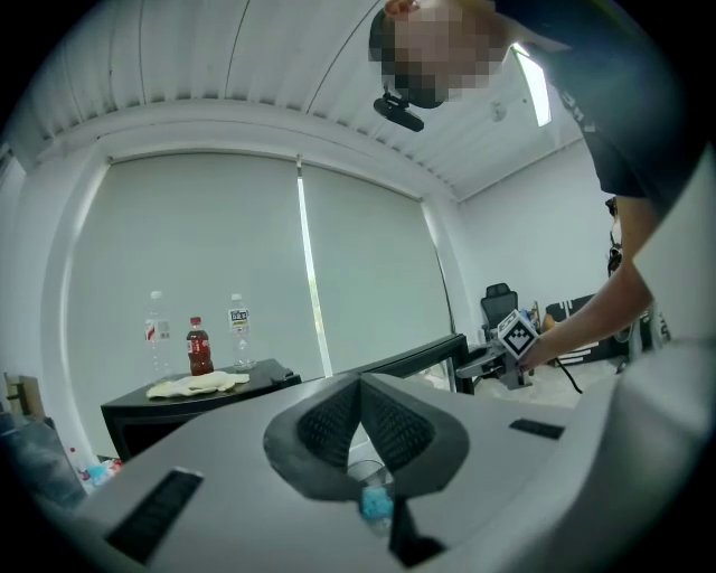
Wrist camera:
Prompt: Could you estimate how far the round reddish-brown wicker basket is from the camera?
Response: Round reddish-brown wicker basket not found.

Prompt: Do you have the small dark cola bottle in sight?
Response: Yes.

